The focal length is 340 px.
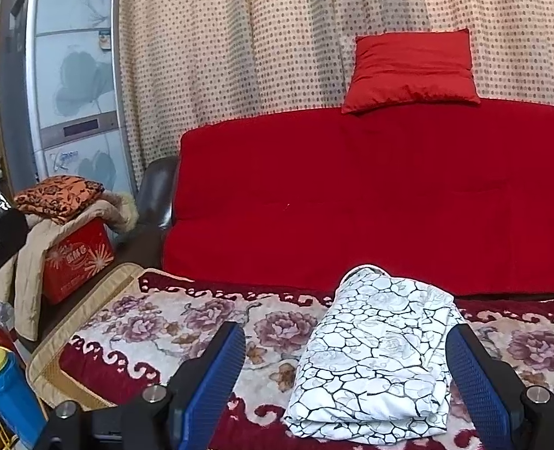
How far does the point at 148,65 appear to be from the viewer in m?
1.36

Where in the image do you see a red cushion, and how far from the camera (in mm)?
[412,74], 875 mm

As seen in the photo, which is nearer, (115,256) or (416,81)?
(416,81)

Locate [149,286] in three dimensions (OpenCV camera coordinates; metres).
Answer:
(-0.423, 0.196, 1.028)

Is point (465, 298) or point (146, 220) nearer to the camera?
point (465, 298)

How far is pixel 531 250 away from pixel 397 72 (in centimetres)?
65.5

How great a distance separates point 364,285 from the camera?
0.63 m

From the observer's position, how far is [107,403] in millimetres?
572

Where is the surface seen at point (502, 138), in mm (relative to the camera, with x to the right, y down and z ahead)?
(587, -240, 715)

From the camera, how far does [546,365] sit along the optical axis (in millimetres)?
405

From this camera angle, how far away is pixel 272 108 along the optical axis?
4.082ft

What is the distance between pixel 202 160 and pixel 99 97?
69.7 cm

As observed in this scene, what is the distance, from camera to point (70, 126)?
4.030 ft

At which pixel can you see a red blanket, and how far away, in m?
(391,189), 0.856 m

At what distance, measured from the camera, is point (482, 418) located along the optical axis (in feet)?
0.24

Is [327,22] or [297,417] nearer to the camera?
[297,417]

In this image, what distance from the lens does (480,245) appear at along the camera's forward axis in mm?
698

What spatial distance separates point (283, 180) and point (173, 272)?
47.9 cm

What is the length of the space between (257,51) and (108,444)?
51.81 inches
